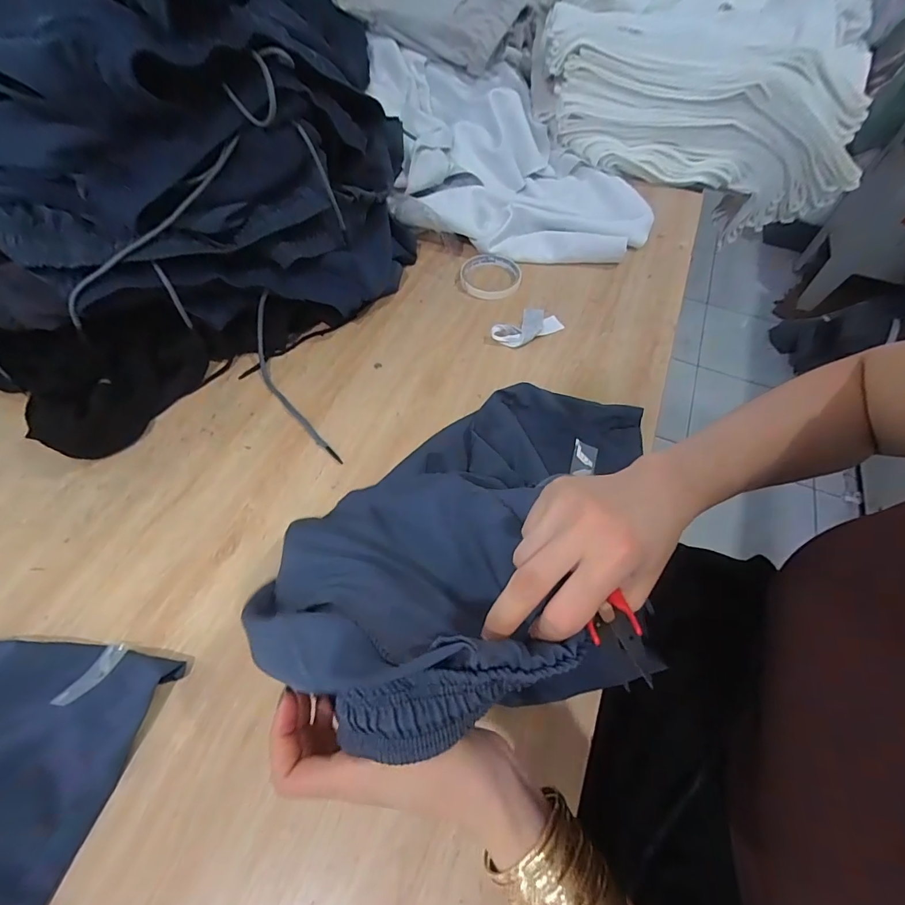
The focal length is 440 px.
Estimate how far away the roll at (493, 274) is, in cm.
63.0
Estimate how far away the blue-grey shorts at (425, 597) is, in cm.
37.5
